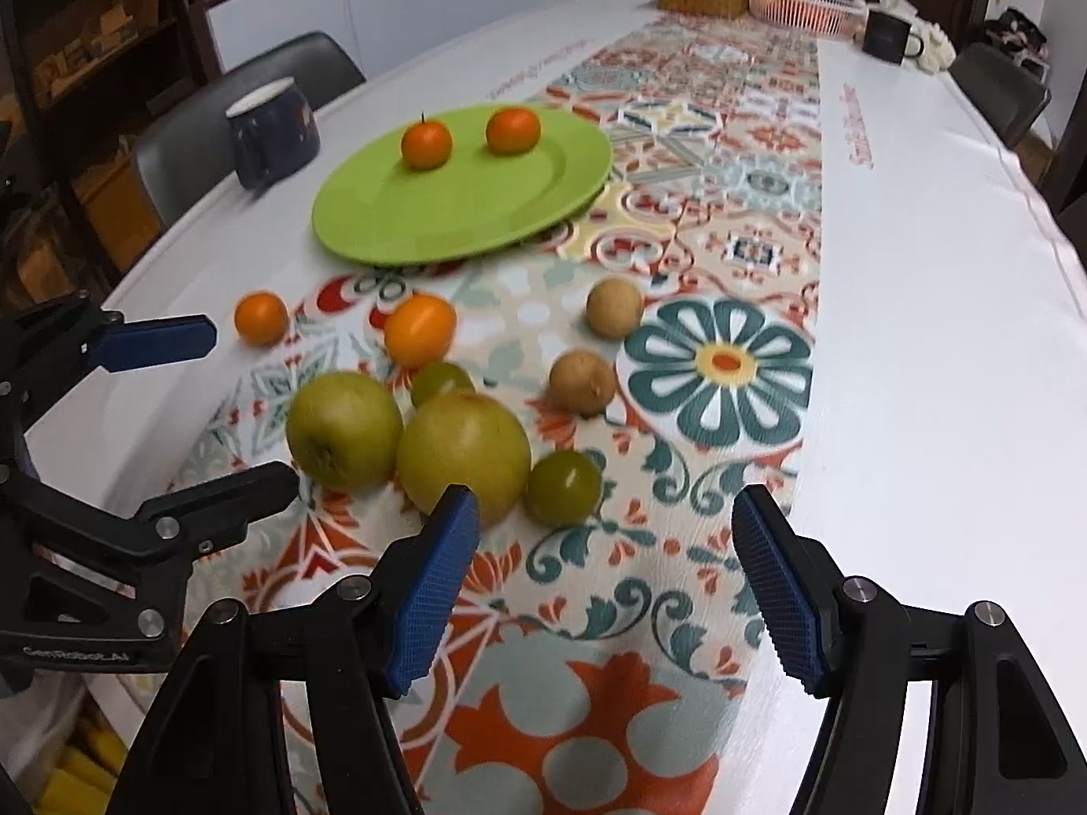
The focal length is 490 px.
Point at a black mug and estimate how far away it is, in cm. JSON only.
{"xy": [890, 36], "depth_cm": 61.9}
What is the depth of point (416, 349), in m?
0.207
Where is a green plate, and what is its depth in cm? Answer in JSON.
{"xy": [473, 207], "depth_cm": 30.1}
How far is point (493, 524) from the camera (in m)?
0.162
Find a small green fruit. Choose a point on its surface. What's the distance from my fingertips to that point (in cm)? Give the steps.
Where the fingertips would meet: pixel (610, 495), depth ≈ 12.9 cm
Small green fruit: pixel (564, 486), depth ≈ 16.2 cm
Ahead = object depth − fingertip depth = 16.2 − 12.9 = 3.3 cm
Right of the fingertips ≈ -1.5 cm
Down from the fingertips ≈ 0.6 cm
Total distance = √(ahead² + right² + down²) = √(3.3² + (-1.5)² + 0.6²) = 3.7 cm
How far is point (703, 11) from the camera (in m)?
0.750
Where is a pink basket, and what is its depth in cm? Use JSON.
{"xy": [802, 5], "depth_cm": 69.1}
